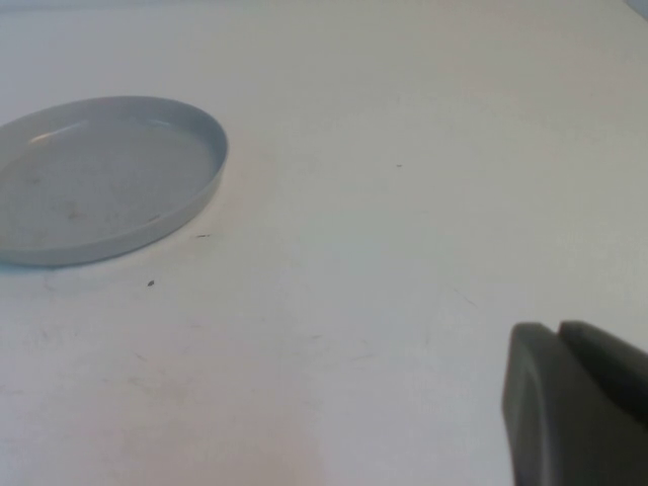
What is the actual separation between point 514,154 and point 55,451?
13.94 inches

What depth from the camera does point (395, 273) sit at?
352mm

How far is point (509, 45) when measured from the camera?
620mm

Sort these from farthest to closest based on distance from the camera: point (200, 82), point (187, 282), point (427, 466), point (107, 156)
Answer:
1. point (200, 82)
2. point (107, 156)
3. point (187, 282)
4. point (427, 466)

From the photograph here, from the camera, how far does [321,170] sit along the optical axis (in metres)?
0.441

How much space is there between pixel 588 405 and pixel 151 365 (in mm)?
251

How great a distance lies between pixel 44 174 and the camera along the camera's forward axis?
436 mm

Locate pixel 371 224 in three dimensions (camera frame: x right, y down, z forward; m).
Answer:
(0.031, -0.020, 0.389)

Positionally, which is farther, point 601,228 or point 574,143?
point 574,143

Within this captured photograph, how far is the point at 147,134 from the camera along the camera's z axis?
47.5cm

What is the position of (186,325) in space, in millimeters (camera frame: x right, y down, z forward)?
(-71, 36, 323)

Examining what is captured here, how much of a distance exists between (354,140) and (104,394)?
27.2 centimetres

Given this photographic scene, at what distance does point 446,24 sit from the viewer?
26.31 inches

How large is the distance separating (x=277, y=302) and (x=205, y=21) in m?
0.473

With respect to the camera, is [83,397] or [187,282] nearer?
[83,397]

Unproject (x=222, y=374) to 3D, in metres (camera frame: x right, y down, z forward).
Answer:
(-0.048, 0.057, 0.297)

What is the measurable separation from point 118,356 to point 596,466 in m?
0.273

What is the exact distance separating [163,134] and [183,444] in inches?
10.95

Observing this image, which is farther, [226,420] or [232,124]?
[232,124]

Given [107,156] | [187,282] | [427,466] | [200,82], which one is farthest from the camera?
[200,82]

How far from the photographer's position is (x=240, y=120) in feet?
1.652

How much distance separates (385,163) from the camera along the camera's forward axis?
0.446m

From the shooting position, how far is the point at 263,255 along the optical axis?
367 mm
